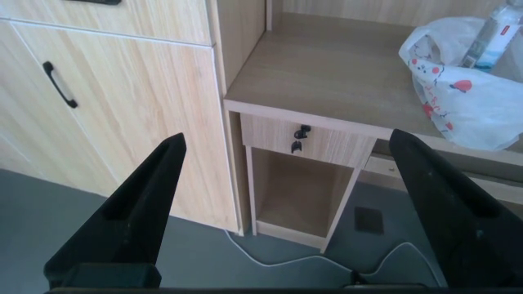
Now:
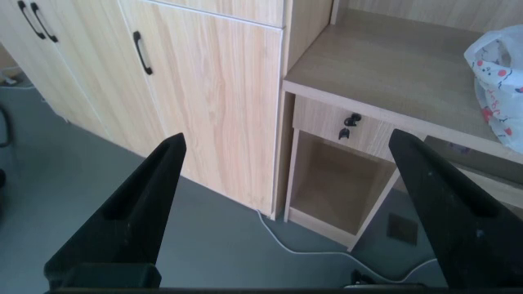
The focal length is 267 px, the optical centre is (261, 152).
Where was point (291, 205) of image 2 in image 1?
[257, 219]
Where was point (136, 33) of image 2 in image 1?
[47, 64]
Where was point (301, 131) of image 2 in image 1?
[252, 147]
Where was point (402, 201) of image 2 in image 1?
[363, 193]
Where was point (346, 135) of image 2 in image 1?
[299, 148]
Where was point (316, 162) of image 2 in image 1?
[277, 168]
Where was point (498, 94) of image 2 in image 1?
[435, 91]
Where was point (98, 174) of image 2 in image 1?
[38, 220]
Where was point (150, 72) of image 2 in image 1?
[75, 105]
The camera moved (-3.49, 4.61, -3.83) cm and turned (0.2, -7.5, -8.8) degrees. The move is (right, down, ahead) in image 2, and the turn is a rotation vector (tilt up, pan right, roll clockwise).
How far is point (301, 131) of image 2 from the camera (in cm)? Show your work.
Same point in image 1: (252, 147)
Lens distortion: small
With the camera's turn undone = (252, 147) rotated by (-0.2, 7.5, 8.8) degrees = (288, 149)
Parallax in y = 149 - 131 = 18 px
Pixels from centre = 149 - 152 = -3 px
Depth = (focal length × move down - pixels from centre × move ahead) / parallax = (267 × 4.61 - (-3) × (-3.83)) / 18 = (1230.87 - 11.49) / 18 = 1219.38 / 18 = 67.7 cm
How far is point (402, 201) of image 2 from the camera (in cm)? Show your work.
Same point in image 1: (363, 193)
Lens distortion: small
With the camera's turn undone = (363, 193) rotated by (-0.2, 7.5, 8.8) degrees = (397, 215)
Parallax in y = 215 - 201 = 14 px
Pixels from centre = 215 - 152 = 63 px
Depth = (focal length × move down - pixels from centre × move ahead) / parallax = (267 × 4.61 - 63 × (-3.83)) / 14 = (1230.87 - (-241.29)) / 14 = 1472.16 / 14 = 105.2 cm
